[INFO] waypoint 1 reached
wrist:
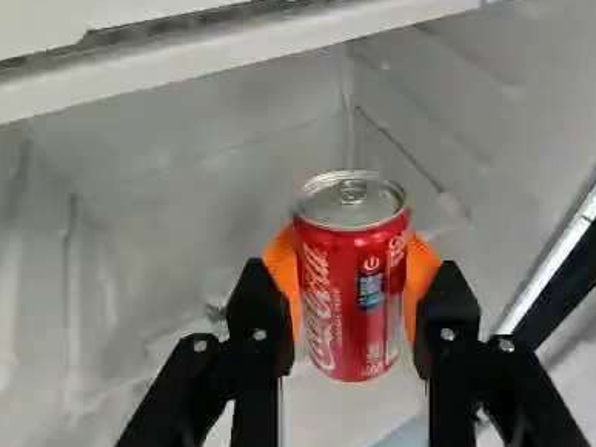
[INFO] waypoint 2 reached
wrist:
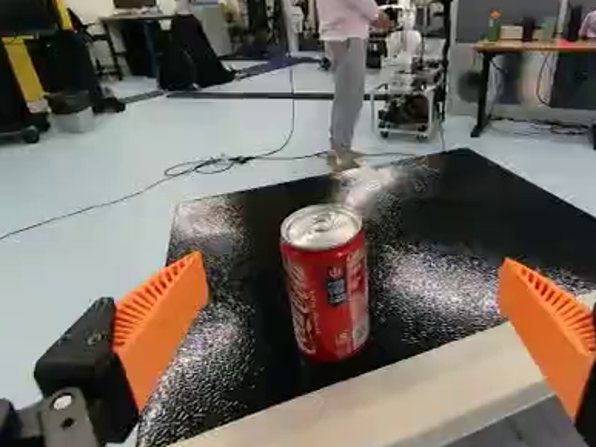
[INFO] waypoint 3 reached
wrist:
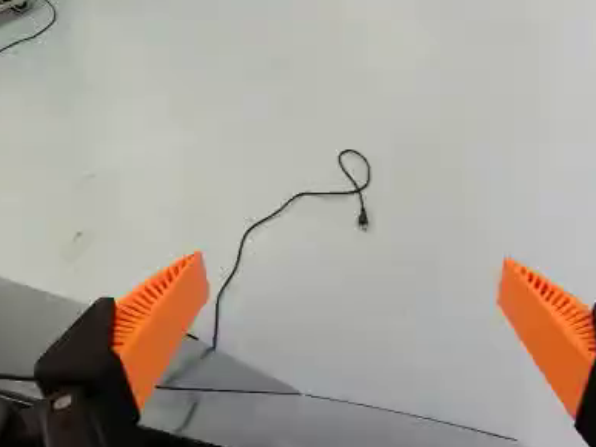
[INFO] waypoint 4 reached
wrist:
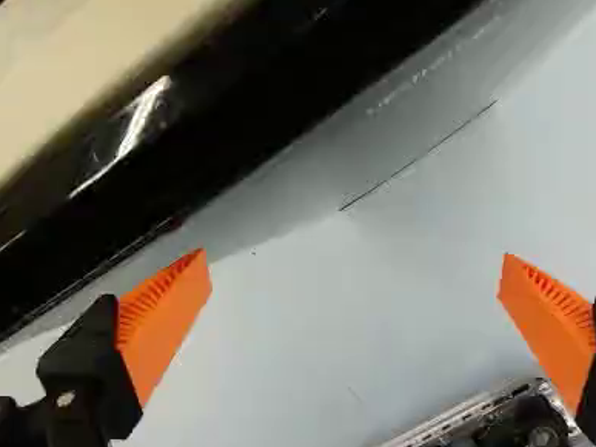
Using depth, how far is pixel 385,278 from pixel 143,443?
79.2 cm.
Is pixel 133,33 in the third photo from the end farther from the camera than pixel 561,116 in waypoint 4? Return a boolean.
True
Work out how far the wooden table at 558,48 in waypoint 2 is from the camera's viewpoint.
220.4 cm.
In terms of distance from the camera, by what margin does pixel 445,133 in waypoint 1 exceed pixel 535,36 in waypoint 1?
13.4 cm.
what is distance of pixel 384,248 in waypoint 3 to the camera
102.1 cm.
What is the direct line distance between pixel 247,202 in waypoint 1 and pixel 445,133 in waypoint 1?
34.7 cm.
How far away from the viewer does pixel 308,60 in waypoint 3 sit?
143.1 cm.
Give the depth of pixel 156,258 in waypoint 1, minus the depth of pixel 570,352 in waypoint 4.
49.0 cm.
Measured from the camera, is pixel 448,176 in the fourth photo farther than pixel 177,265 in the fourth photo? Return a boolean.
True
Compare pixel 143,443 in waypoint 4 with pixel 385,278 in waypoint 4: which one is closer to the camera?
Pixel 385,278 in waypoint 4.
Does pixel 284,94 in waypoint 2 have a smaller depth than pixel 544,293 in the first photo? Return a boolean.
False
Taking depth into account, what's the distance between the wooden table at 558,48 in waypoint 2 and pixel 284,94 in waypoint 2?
319.0 cm.
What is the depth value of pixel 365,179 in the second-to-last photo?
112.6 cm.
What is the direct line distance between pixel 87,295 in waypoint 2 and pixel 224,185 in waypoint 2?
104.3 cm.
